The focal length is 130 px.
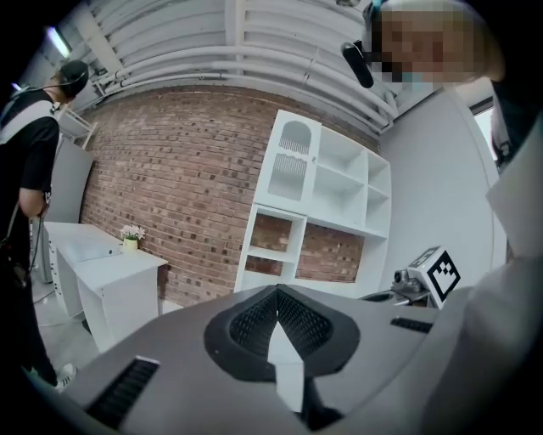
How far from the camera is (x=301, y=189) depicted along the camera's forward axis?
657mm

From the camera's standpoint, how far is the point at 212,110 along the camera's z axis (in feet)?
2.99

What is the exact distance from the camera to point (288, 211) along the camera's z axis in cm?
63.9

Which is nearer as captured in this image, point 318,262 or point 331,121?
point 318,262

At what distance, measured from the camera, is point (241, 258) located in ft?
1.98

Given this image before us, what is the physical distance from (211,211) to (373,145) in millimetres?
1881

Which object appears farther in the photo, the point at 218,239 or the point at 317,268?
the point at 317,268

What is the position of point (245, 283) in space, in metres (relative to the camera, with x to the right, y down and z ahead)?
(-0.180, 0.434, 0.780)

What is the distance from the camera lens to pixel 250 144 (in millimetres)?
949

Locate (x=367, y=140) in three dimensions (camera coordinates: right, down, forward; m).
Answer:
(1.126, -0.917, 1.176)

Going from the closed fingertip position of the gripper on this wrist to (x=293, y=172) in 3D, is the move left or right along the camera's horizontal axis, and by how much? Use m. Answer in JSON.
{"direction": "right", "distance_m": 0.101}

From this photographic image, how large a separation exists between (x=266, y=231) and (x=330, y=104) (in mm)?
1406

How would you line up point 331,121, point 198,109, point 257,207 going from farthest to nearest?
1. point 331,121
2. point 198,109
3. point 257,207

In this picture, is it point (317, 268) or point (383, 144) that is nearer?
point (317, 268)

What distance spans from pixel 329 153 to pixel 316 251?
0.81 m

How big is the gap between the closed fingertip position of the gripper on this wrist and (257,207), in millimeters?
533

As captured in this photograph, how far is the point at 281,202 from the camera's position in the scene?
63.4 centimetres

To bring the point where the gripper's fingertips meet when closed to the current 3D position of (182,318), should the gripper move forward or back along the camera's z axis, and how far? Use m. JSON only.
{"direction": "back", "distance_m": 0.057}

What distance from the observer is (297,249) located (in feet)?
2.15

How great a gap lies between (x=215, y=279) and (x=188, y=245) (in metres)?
0.31

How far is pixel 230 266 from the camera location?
0.87 meters

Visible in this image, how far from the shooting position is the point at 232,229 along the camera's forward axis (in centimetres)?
88.8

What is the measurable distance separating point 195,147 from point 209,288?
3.659 feet

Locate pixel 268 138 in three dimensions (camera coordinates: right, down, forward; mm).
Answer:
(-37, -673, 976)

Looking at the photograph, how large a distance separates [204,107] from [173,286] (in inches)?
62.75

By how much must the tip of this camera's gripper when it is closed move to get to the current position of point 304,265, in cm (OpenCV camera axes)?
(23.8, 32.3, 84.7)

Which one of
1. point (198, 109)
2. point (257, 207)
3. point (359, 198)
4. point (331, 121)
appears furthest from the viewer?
point (331, 121)
